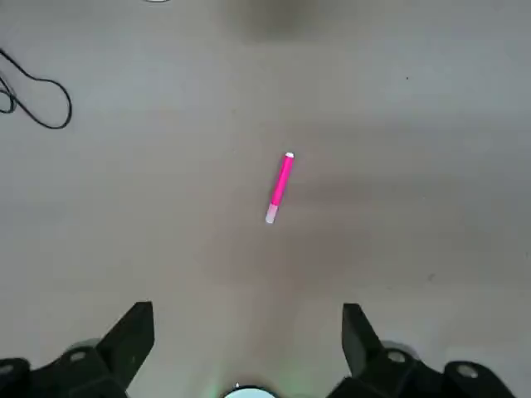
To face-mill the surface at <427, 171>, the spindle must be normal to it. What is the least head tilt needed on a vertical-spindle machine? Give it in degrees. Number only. 0
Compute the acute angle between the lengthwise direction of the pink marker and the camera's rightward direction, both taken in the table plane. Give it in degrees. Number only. 73
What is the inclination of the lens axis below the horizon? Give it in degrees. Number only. 74
